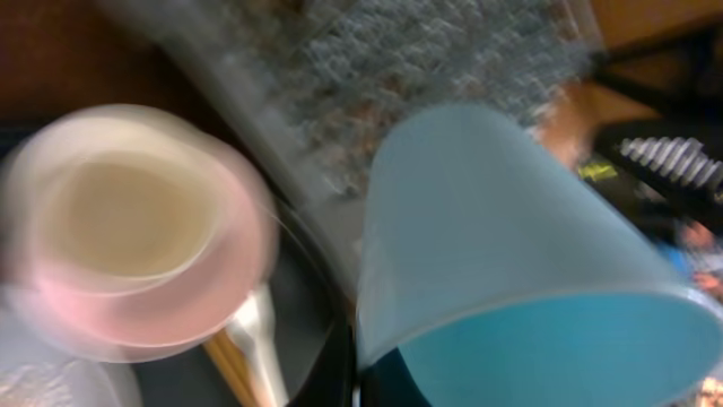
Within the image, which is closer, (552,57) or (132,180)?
(132,180)

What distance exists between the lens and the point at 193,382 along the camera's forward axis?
0.802ft

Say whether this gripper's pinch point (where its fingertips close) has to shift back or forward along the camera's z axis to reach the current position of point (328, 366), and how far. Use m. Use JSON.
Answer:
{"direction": "back", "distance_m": 0.029}

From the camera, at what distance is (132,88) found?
0.793 ft

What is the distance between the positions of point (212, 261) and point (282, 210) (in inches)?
2.85

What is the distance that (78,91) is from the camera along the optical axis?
0.223 meters

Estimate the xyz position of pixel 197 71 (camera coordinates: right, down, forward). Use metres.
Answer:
(-0.115, -0.092, 0.253)

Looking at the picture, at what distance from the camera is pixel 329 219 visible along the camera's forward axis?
0.280 meters

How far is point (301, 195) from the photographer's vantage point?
27.8 cm

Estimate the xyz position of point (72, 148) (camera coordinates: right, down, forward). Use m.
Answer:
(-0.145, -0.028, 0.182)

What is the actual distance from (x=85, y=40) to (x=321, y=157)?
0.539 ft

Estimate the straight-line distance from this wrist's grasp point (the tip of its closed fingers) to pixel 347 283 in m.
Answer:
0.226

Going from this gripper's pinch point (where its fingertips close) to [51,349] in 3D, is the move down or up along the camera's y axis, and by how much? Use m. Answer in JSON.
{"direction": "down", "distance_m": 0.045}

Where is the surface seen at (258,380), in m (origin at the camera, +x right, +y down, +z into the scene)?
(-0.075, 0.127, 0.263)

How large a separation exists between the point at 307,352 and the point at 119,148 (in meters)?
0.203

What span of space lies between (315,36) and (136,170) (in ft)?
0.638

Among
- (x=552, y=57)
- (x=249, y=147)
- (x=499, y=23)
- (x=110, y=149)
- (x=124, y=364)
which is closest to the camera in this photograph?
(x=110, y=149)

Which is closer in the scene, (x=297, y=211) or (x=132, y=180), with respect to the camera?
(x=132, y=180)

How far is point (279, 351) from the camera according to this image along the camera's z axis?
0.936 feet

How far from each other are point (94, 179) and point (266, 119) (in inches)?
3.99

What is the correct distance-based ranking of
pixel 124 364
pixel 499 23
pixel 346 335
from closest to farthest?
pixel 346 335, pixel 124 364, pixel 499 23

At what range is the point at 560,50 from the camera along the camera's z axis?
1.822ft

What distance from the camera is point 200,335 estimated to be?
197 mm

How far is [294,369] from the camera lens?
0.955 feet

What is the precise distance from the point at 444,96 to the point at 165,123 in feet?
0.975

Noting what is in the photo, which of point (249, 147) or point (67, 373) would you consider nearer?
point (67, 373)

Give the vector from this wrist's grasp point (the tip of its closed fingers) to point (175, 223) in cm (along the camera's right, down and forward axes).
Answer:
(-10.9, -2.3, 11.9)
